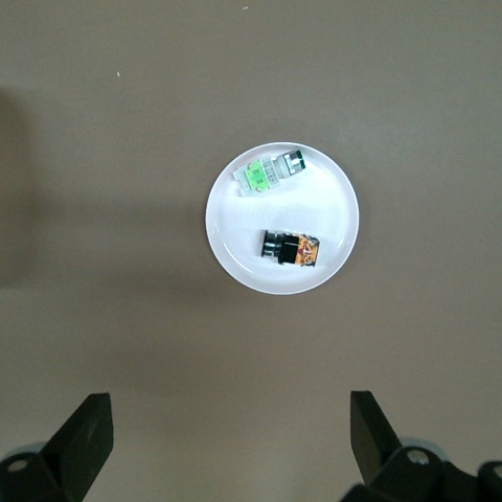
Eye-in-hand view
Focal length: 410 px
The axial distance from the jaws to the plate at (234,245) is 35.2 centimetres.
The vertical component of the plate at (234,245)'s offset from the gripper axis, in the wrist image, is 2.9 centimetres up.
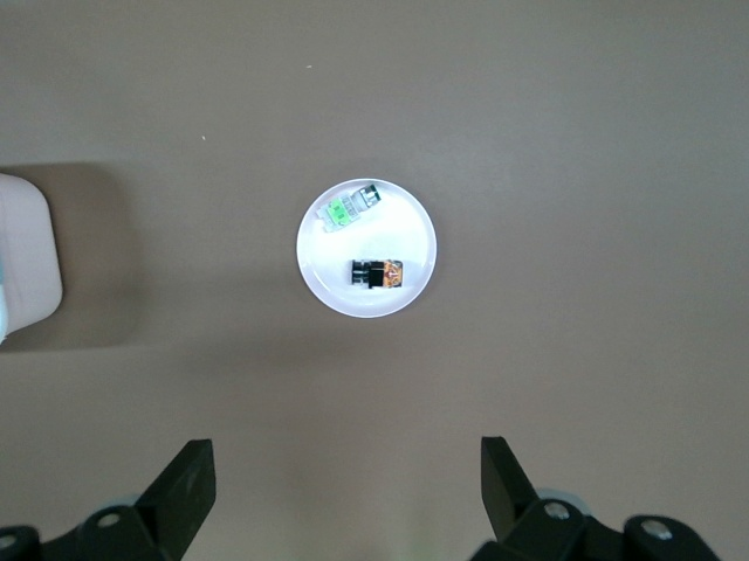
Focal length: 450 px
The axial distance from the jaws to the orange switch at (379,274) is 43.7 centimetres.
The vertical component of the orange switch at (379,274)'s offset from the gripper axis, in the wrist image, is 2.0 centimetres up.
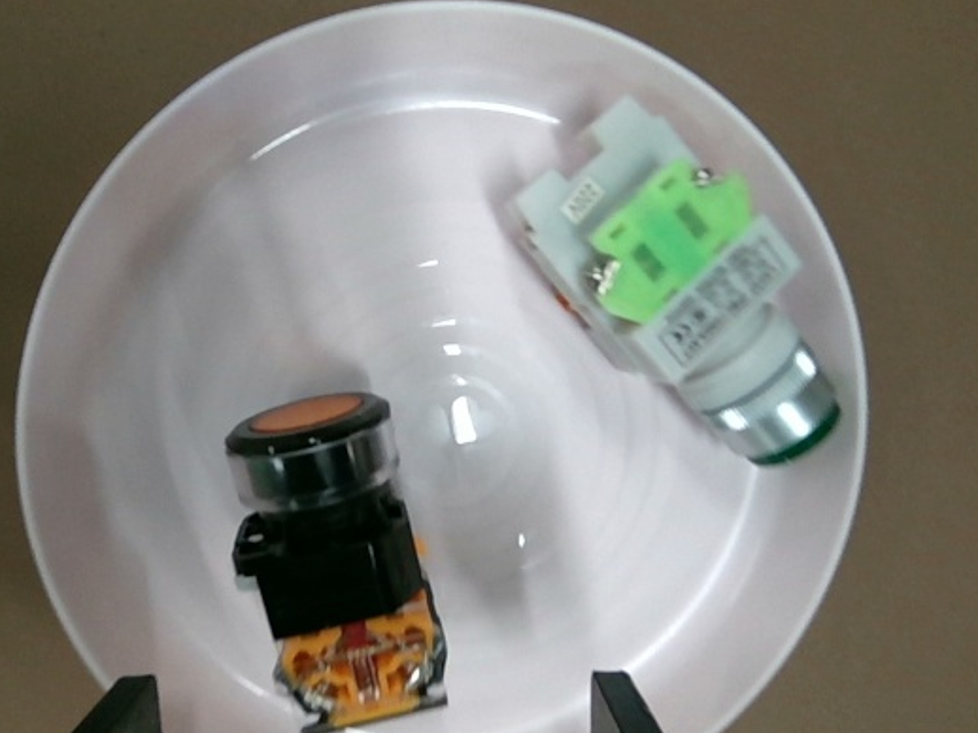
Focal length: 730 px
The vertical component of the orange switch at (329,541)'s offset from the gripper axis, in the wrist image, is 3.8 centimetres up.
